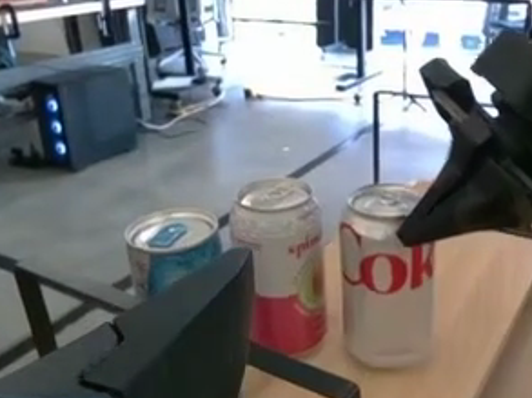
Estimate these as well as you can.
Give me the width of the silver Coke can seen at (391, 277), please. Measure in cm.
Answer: 5.9 centimetres
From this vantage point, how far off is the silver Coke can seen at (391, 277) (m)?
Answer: 0.376 metres
